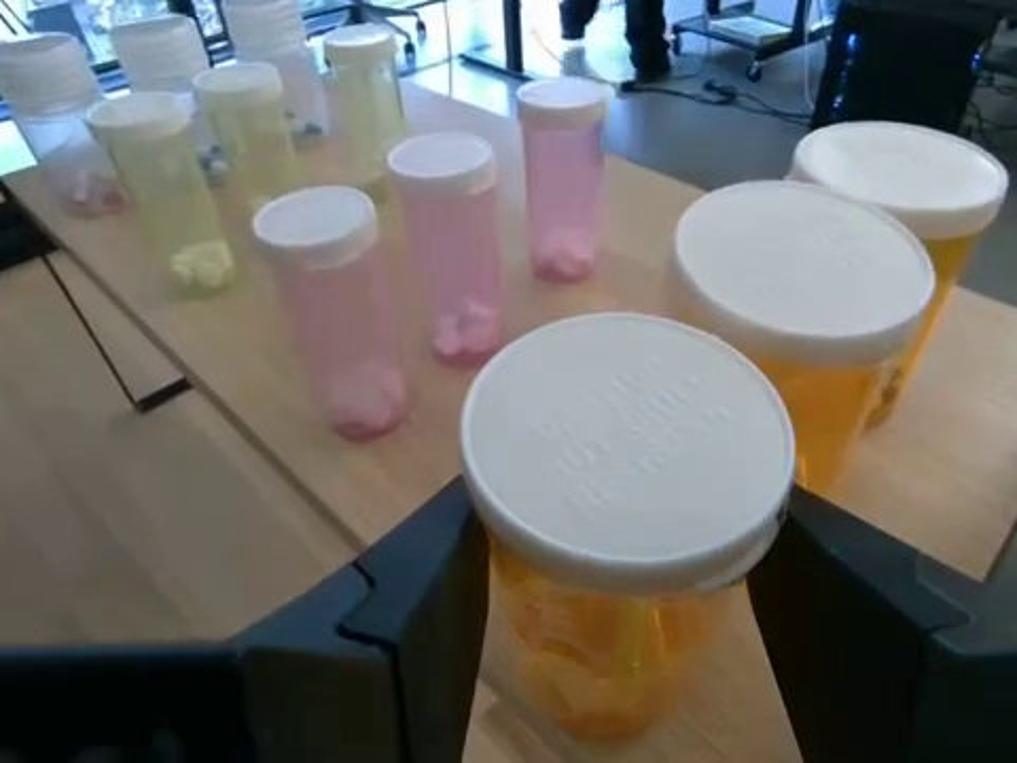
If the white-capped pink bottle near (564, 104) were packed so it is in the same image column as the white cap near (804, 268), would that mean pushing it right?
Yes
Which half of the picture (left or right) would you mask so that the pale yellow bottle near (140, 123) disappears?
Left
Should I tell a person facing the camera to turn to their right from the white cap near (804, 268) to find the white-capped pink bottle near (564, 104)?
Yes
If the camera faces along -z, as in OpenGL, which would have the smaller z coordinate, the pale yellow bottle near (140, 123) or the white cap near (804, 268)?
The pale yellow bottle
